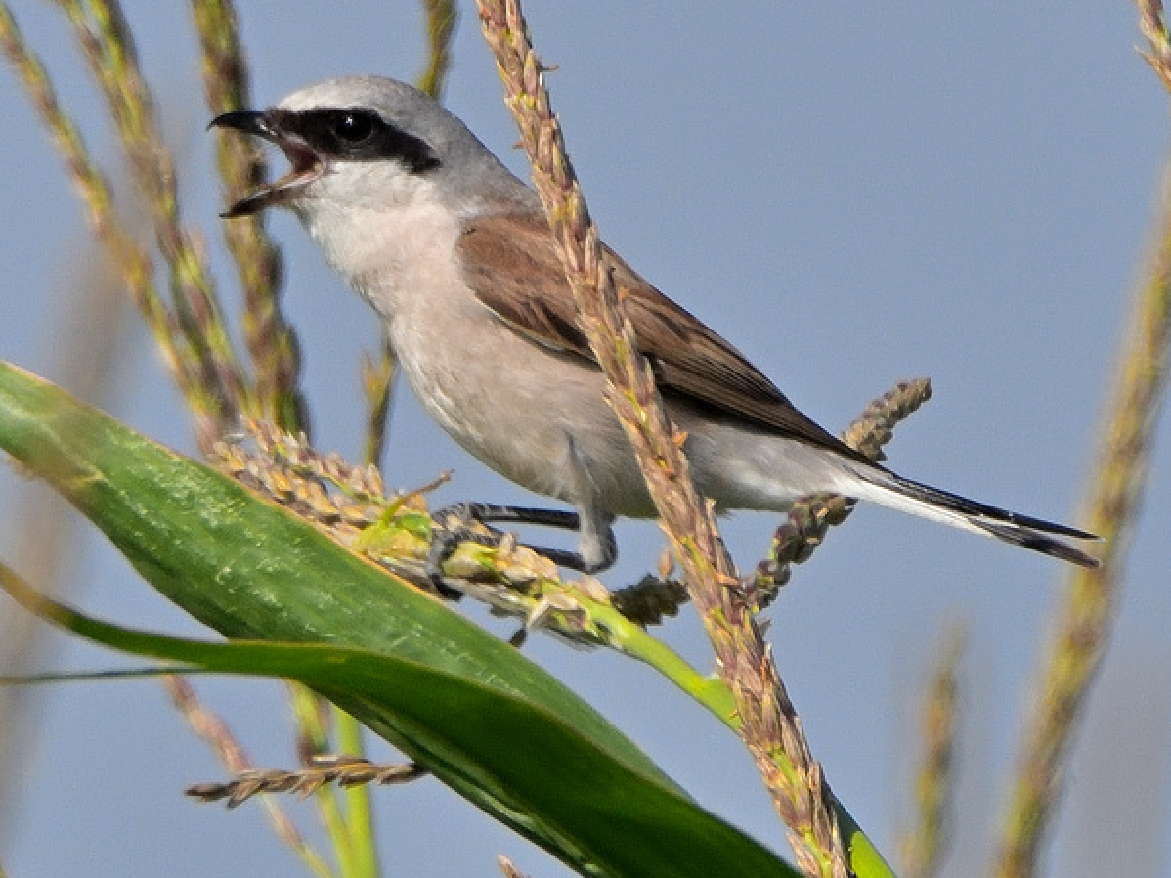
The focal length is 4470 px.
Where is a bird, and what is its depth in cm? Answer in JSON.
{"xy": [536, 349], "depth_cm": 76.3}
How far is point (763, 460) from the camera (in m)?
0.774
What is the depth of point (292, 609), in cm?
45.7
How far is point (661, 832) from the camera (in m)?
0.430
